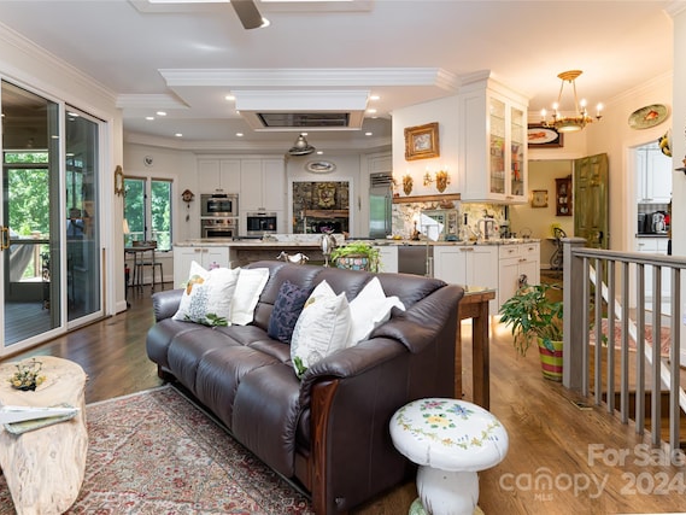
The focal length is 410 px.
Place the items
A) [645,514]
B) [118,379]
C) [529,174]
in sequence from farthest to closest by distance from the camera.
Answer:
1. [529,174]
2. [118,379]
3. [645,514]

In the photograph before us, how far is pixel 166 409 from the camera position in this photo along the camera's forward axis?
97.0 inches

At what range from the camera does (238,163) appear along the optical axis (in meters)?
8.36

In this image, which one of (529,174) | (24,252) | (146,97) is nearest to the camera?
(24,252)

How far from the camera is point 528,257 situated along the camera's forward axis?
17.6 feet

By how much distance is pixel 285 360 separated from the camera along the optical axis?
206 centimetres

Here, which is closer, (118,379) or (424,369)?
(424,369)

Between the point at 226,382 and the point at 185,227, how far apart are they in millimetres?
6929

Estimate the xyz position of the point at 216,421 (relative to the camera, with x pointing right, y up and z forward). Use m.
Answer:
(-0.72, -0.94, 2.32)

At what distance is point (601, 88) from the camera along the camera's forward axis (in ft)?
17.7

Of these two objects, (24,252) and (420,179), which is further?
(420,179)

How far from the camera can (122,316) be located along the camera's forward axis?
16.7ft

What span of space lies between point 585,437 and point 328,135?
20.6ft

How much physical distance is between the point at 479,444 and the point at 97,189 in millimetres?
5191

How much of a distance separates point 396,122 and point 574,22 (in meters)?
2.41

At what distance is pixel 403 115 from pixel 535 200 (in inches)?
214

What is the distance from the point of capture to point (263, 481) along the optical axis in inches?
70.3

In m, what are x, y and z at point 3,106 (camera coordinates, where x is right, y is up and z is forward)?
(-2.97, 1.32, 3.48)

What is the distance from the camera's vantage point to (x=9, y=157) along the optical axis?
3.52m

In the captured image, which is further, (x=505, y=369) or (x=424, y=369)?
(x=505, y=369)

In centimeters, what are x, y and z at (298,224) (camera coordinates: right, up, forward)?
(-95, 68, 863)

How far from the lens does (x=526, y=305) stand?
9.81 ft

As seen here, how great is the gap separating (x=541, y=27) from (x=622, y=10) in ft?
1.94
